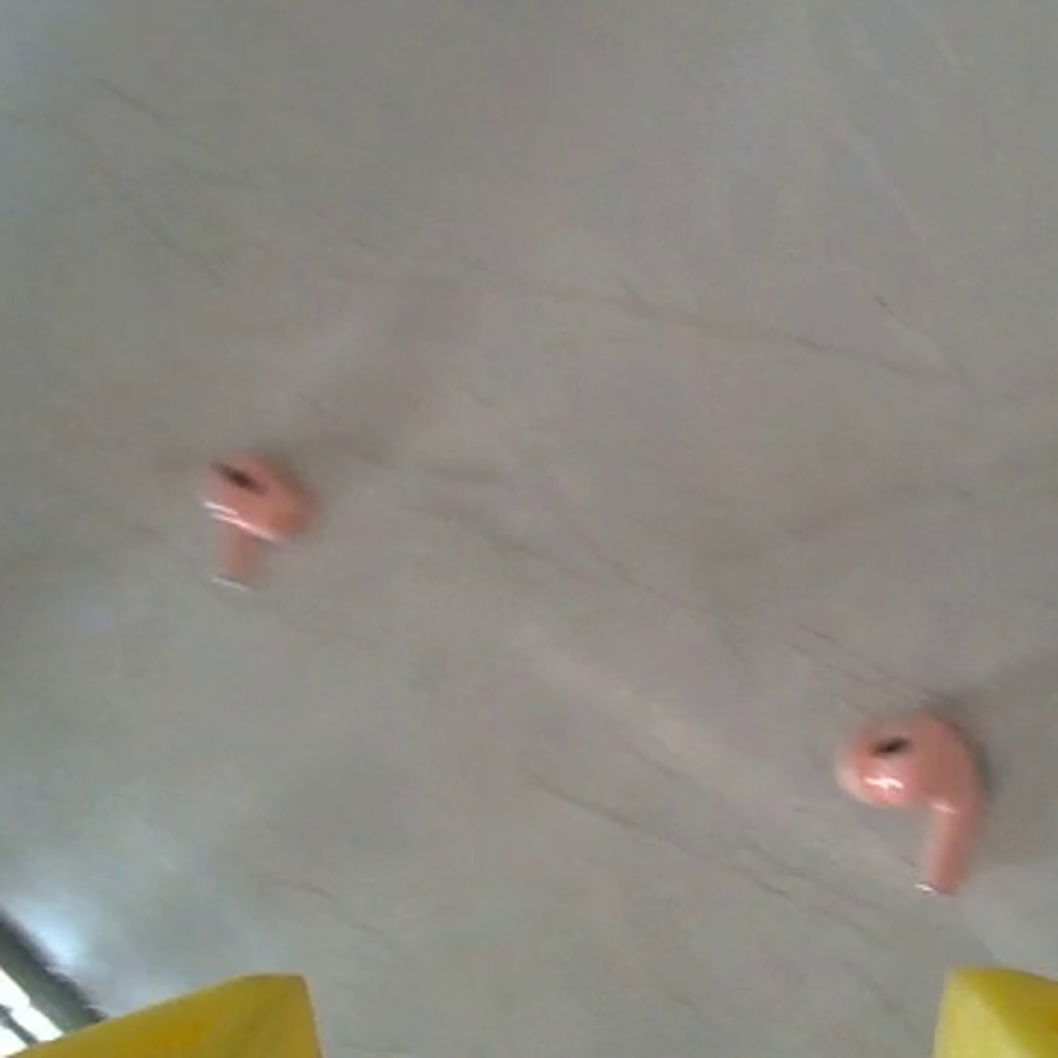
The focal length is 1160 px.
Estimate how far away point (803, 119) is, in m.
0.191
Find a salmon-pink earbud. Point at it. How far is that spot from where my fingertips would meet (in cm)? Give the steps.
Where the fingertips would meet: pixel (621, 1033), depth ≈ 9.3 cm
Salmon-pink earbud: pixel (906, 762), depth ≈ 19.1 cm
Ahead = object depth − fingertip depth = 19.1 − 9.3 = 9.8 cm
Right of the fingertips ≈ 4.9 cm
Down from the fingertips ≈ -0.8 cm
Straight-line distance = √(ahead² + right² + down²) = √(9.8² + 4.9² + (-0.8)²) = 11.0 cm
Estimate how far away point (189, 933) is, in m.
0.312
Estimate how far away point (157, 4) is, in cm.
25.8
